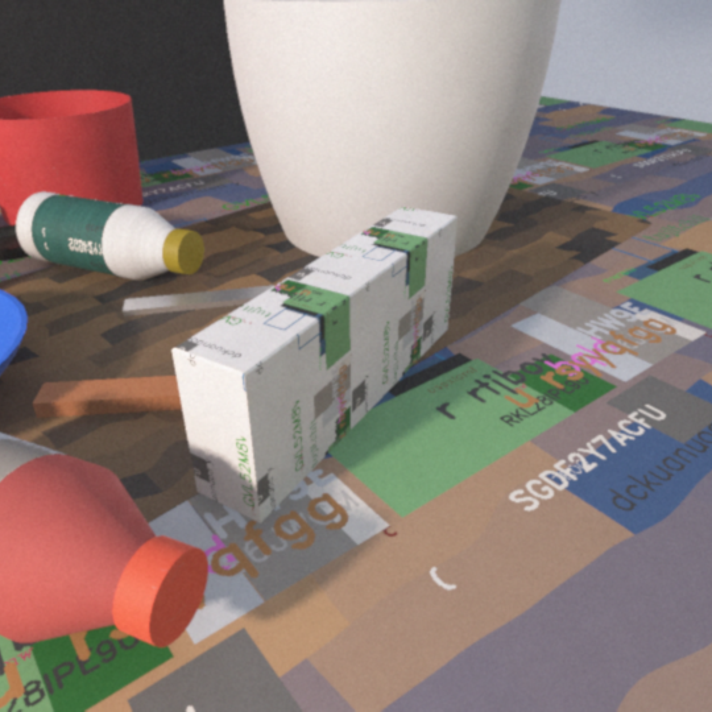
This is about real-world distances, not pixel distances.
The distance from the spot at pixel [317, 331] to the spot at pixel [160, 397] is 0.11 metres.
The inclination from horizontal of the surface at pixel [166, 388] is 0°.
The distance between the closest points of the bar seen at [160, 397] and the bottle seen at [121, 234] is 0.12 metres.
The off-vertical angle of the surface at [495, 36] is 1°.
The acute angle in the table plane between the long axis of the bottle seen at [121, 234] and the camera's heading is 67°.
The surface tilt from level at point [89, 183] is 86°.
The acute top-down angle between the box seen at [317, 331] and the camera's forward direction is 31°.
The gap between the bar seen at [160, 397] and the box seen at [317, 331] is 0.03 metres.
